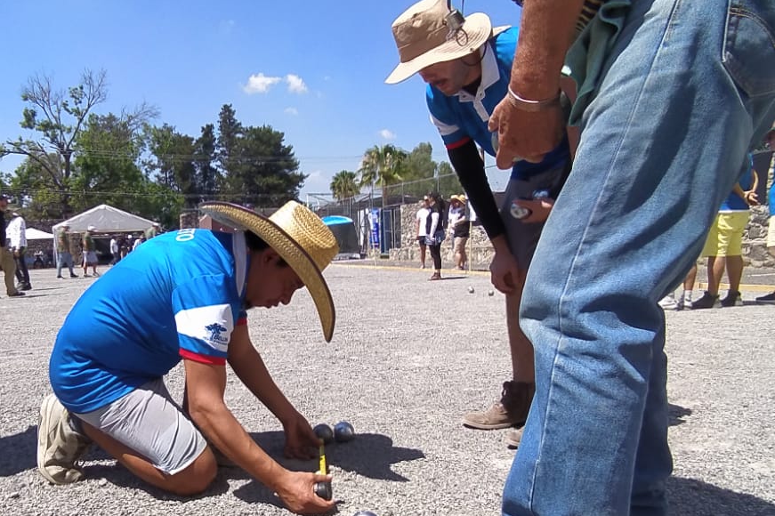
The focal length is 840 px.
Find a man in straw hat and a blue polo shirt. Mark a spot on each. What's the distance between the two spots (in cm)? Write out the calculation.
Man in straw hat: at (464, 140), depth: about 241.2 cm
Blue polo shirt: at (150, 316), depth: about 198.8 cm
Difference across the image: about 97.1 cm
Depth difference = 241.2 - 198.8 = 42.4 cm
Straight-line distance = sqrt(difference across the image^2 + depth difference^2) = sqrt(97.1^2 + 42.4^2) = 106.0 cm
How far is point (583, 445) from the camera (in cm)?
115.5
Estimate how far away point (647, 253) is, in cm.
114.7
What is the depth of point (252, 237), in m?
1.980
